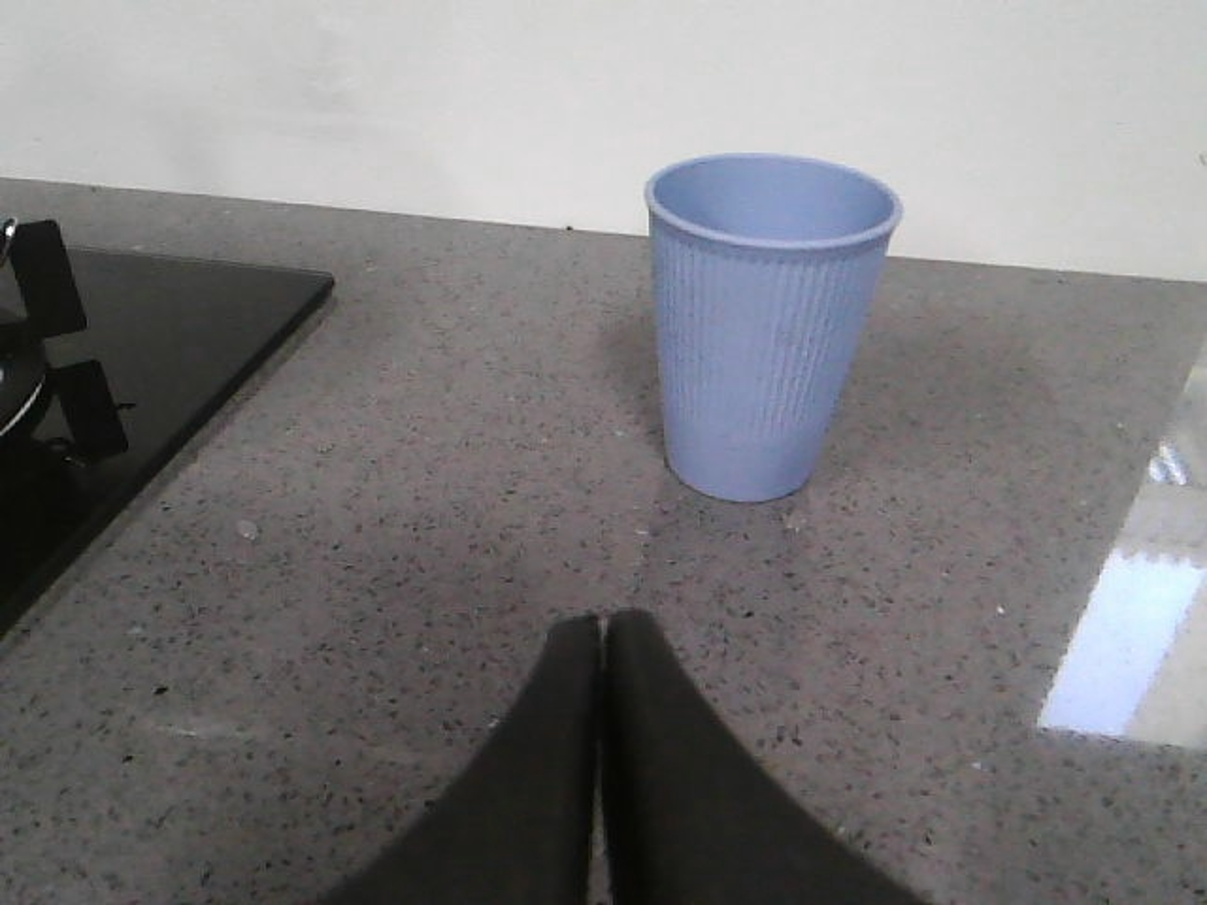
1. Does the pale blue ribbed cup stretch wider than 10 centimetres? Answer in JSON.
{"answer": false}
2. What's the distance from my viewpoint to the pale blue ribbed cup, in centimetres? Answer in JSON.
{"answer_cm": 30.8}
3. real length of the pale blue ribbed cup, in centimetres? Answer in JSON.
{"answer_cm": 12.2}
